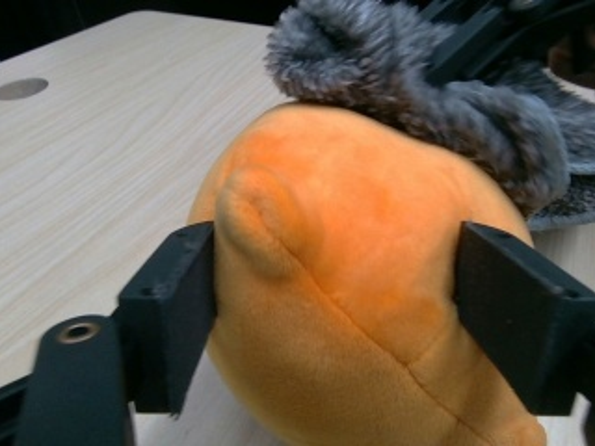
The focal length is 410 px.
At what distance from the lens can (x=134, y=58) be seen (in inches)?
17.35

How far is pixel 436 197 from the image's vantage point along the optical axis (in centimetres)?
9.5

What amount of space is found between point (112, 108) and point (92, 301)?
21.6cm

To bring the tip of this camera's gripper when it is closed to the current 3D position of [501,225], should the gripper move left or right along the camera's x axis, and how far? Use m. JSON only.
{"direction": "right", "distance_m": 0.040}

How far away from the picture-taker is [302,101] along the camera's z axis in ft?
0.447

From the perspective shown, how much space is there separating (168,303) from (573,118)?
144 mm

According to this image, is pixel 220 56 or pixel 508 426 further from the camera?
pixel 220 56

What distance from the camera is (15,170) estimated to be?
29.1 centimetres

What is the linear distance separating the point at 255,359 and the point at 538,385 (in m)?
0.055

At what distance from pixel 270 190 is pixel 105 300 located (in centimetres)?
15.4

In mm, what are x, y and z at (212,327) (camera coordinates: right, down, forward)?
(-20, 24, 93)

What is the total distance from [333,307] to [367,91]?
73mm

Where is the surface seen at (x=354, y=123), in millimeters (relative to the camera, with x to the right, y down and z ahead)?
(17, -30, 120)

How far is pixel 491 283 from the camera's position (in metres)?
0.081

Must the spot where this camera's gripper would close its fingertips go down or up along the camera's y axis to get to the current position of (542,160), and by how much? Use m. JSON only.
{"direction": "up", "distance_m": 0.026}

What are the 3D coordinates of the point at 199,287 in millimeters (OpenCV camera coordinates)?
(-20, 13, 83)

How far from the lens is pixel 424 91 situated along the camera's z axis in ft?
0.409

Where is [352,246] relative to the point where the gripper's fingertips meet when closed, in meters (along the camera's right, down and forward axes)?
(0.003, -0.002, -0.011)

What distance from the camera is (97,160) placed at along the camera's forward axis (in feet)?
0.968

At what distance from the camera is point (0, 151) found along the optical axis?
310 mm

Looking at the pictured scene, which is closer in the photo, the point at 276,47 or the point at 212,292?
the point at 212,292

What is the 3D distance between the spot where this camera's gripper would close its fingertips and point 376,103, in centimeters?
5.0

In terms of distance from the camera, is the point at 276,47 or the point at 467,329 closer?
the point at 467,329

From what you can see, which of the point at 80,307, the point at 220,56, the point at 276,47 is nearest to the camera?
the point at 276,47

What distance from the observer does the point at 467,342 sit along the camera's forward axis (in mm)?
89

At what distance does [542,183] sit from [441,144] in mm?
32

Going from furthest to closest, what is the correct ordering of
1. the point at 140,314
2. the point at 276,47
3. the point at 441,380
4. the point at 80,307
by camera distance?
the point at 80,307 → the point at 276,47 → the point at 441,380 → the point at 140,314
